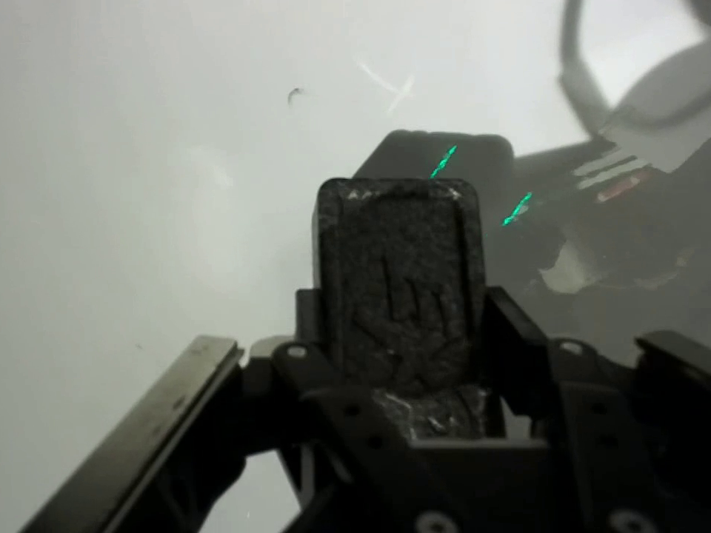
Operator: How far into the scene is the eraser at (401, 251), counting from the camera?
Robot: 15.9 centimeters
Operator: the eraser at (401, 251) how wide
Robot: 4.9 centimeters
